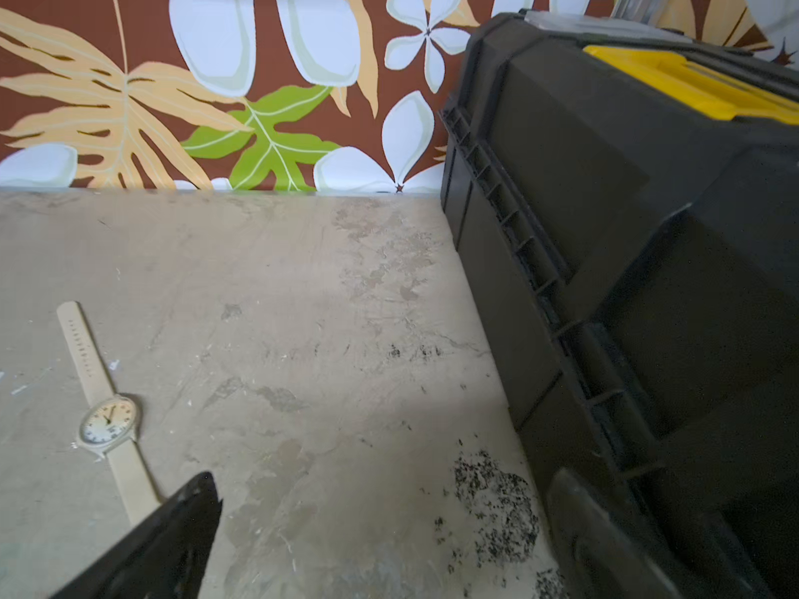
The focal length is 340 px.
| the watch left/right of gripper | left |
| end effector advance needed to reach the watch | 9.6 centimeters |
